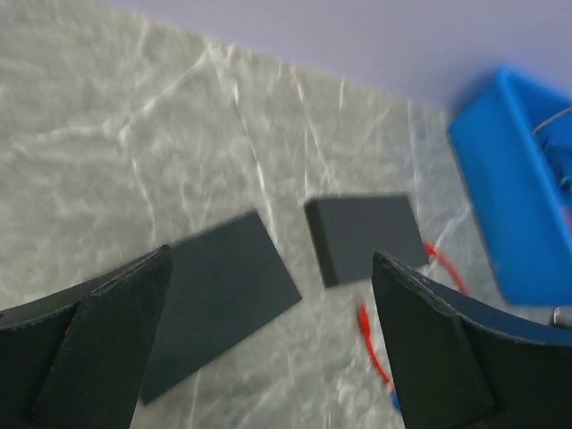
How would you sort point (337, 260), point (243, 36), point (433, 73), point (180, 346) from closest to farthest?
point (180, 346) < point (337, 260) < point (243, 36) < point (433, 73)

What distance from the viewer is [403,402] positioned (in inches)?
4.38

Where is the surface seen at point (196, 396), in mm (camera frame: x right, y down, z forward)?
(-72, 146, 282)

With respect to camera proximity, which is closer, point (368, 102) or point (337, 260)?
point (337, 260)

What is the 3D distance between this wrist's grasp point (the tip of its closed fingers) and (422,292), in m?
0.068

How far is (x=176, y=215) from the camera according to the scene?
0.326m

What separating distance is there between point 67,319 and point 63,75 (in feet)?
1.054

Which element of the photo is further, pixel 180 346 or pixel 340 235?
pixel 340 235

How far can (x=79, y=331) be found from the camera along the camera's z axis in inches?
3.31

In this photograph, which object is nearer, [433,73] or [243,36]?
[243,36]

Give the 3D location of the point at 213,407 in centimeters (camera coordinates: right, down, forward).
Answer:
(-5.9, 15.6, 28.5)

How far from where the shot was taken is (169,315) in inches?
10.61

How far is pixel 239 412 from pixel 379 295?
21.8 cm

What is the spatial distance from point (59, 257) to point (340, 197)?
278 mm

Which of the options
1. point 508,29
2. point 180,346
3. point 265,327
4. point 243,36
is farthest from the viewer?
point 508,29

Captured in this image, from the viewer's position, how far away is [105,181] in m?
0.304

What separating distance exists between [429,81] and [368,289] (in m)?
0.376

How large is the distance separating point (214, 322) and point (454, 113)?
0.614 meters

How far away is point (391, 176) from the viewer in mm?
504

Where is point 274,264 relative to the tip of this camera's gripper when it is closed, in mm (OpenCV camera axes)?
(-3, 27, 182)

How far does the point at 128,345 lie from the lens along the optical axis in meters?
0.109

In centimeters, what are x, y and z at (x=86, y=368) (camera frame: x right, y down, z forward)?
(-5.0, 3.8, 8.7)

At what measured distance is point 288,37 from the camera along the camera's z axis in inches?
17.65

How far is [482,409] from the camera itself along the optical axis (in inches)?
2.66

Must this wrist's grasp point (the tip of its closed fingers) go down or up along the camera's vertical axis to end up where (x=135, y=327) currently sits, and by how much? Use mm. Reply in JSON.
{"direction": "down", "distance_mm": 19}

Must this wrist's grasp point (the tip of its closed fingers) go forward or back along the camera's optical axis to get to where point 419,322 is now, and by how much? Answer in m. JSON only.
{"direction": "back", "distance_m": 0.051}

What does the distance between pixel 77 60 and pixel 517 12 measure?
1.778 ft
